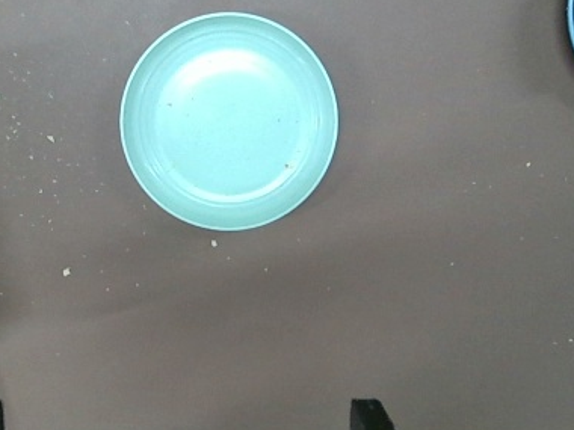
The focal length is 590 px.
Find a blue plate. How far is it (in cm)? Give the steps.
Position in the image: (230, 115)
Endpoints: (229, 12), (229, 230)
Span in the image = 230 - 12 = 218 px
True span ≈ 20.0 cm
Depth = focal length · true span / span in the image = 590 · 20.0 / 218 = 54.1 cm
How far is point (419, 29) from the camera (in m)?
0.537
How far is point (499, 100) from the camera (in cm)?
54.8
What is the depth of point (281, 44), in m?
0.526
